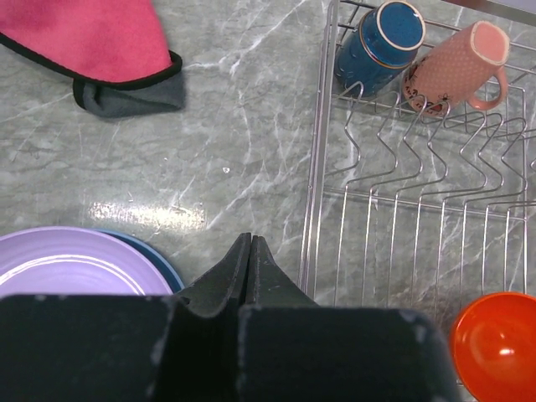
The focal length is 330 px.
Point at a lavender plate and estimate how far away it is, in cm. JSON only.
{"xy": [54, 260], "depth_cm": 27.3}
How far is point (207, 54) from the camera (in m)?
0.369
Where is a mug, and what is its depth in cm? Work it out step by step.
Position in the image: (383, 43)
Edge pixels: (357, 25), (402, 70)
Apparent span = √((402 − 357)² + (70 − 25)²) = 64 px
Physical span ≈ 6.0 cm
Distance from the camera = focal length × physical span / apparent span = 330 × 6.0 / 64 = 30.9 cm
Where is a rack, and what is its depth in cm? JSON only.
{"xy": [421, 203], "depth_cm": 40.0}
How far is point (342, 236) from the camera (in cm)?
37.4
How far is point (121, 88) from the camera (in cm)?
31.1
